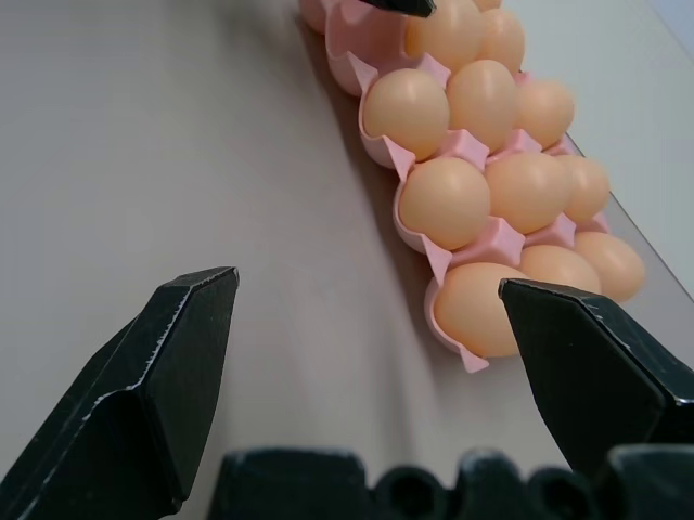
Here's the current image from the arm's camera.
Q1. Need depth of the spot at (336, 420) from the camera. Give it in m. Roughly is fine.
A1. about 0.16 m

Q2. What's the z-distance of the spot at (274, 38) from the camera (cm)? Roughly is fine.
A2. about 23 cm

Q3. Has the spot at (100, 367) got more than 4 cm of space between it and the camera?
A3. yes

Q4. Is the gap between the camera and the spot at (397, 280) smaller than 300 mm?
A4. yes

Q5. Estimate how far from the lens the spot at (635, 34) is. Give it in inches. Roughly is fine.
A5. about 20 in

